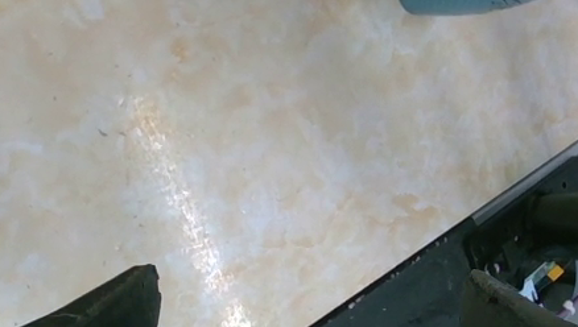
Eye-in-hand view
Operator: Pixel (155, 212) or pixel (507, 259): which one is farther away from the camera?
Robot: pixel (507, 259)
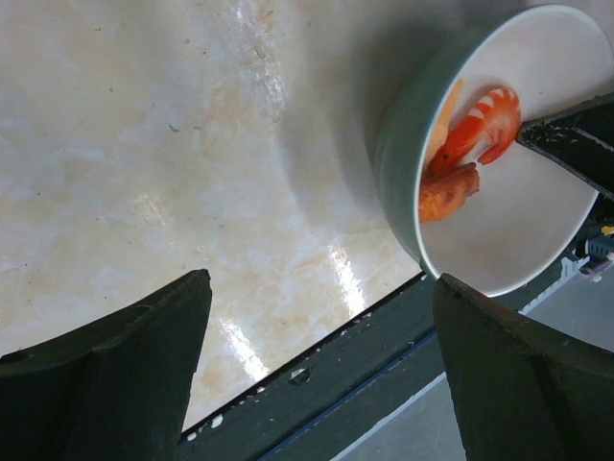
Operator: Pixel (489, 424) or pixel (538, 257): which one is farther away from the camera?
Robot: pixel (538, 257)
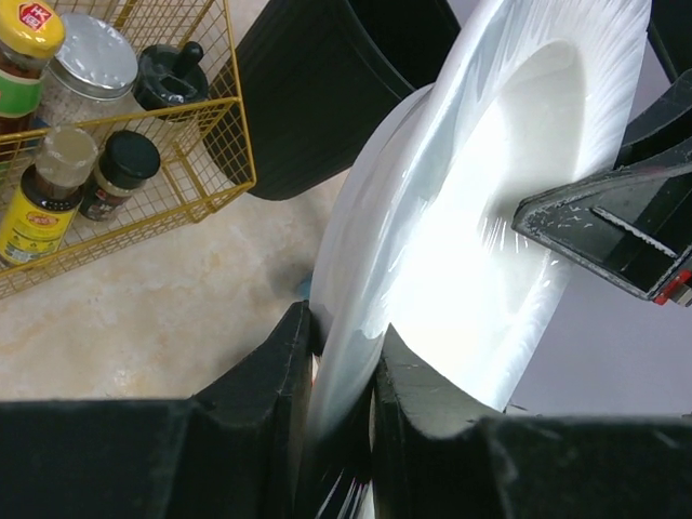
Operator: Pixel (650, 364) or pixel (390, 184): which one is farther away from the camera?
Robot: pixel (650, 364)
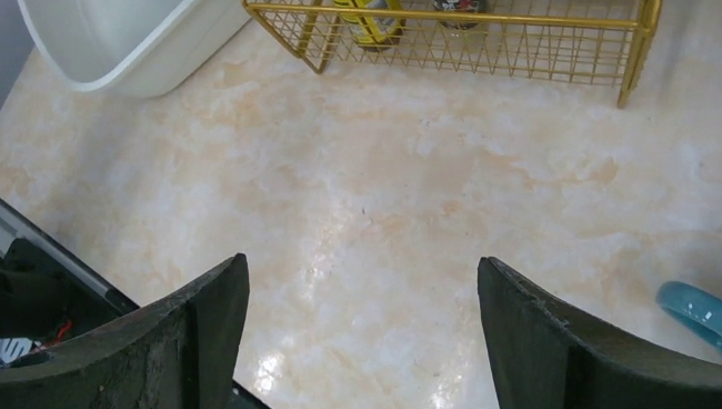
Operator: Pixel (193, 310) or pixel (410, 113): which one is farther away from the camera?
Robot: pixel (410, 113)
